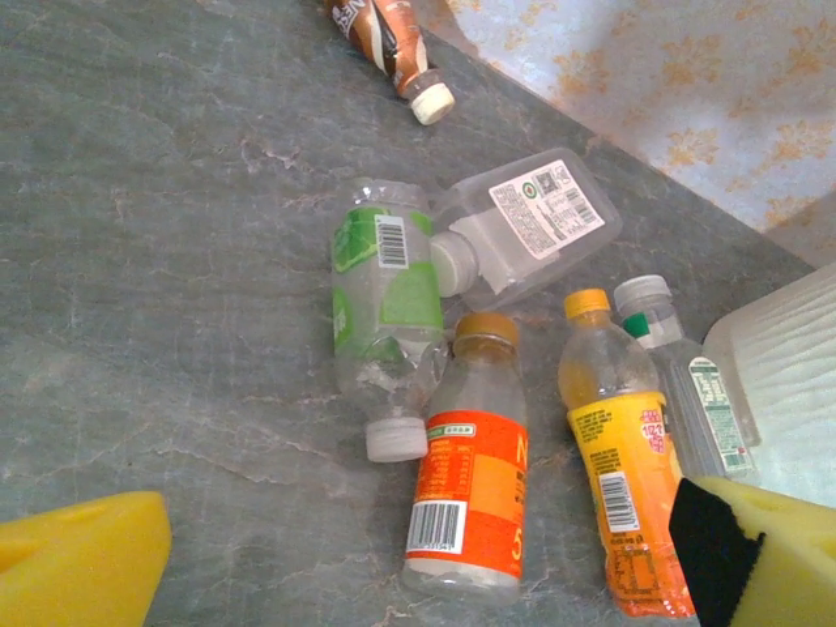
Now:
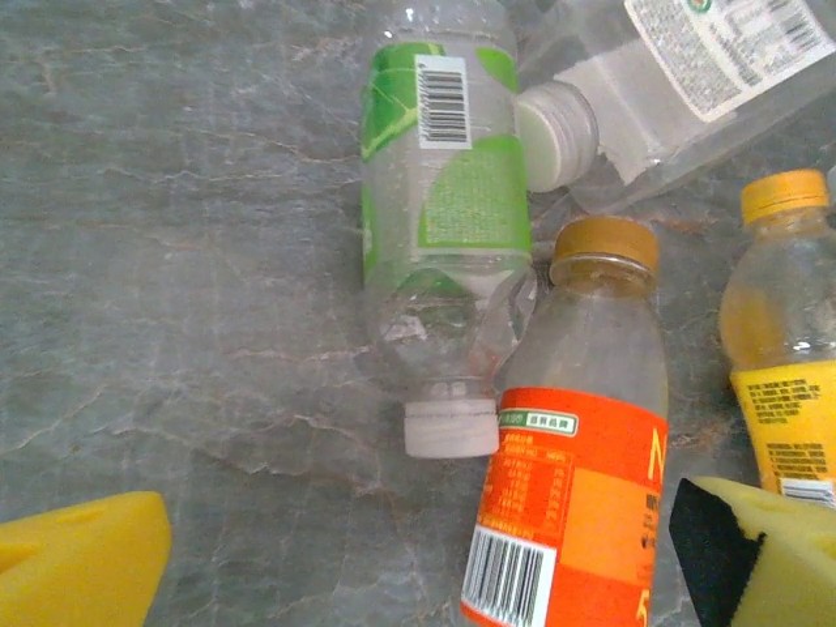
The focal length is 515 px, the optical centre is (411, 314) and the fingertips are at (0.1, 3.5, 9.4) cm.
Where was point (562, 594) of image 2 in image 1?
[471, 527]
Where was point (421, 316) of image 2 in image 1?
[380, 366]
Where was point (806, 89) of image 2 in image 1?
[592, 243]
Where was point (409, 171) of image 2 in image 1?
[373, 280]
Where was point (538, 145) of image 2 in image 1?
[444, 268]
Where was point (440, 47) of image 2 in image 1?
[389, 211]
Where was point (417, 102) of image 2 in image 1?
[377, 241]
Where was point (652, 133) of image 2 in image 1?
[509, 264]
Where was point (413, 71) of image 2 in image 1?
[374, 223]
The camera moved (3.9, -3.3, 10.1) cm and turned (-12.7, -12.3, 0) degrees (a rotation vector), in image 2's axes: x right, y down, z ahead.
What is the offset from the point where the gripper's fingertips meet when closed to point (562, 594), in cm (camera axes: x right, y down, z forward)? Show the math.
In image 1: (471, 527)
Lens distortion: small
Without the rotation = (471, 527) rotated by (12.7, 12.3, 0) degrees = (580, 409)
Shift in y = 409 - 594 = -185 px
Pixels from centre = 409 - 314 = 95 px
Depth = (focal length · move down - pixels from centre · move ahead) / shift = (515 · (-3.3) - 95 · 10.1) / (-185) = (-1699.5 - 959.5) / (-185) = -2659 / (-185) = 14.4 cm
Right of the camera = (x - centre x) · depth / focal length = (562 - 411) · 14.4 / 515 = 4.2 cm
Down from the camera = (y - centre y) · depth / focal length = (594 - 314) · 14.4 / 515 = 7.8 cm
From the fingertips = (right, down, depth) - fingertips = (4.2, 7.8, 14.4) - (0.1, 3.5, 9.4) = (4.1, 4.3, 5.0) cm
Would closing now pinch that exact spot? no
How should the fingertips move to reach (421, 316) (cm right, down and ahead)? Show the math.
In image 1: (380, 366)
Lens distortion: small
Without the rotation = (380, 366) rotated by (12.7, 12.3, 0) degrees = (492, 251)
Shift in x = 492 - 421 = 71 px
Pixels from centre = 492 - 411 = 81 px
Depth = (focal length · move right - pixels from centre · move ahead) / shift = (515 · 3.9 - 81 · 10.1) / 71 = (2008.5 - 818.1) / 71 = 1190.4 / 71 = 16.8 cm
Right of the camera = (x - centre x) · depth / focal length = (421 - 411) · 16.8 / 515 = 0.3 cm
Down from the camera = (y - centre y) · depth / focal length = (316 - 314) · 16.8 / 515 = 0.1 cm
From the fingertips = (right, down, depth) - fingertips = (0.3, 0.1, 16.8) - (0.1, 3.5, 9.4) = (0.2, -3.4, 7.4) cm
Would closing now pinch that exact spot? no
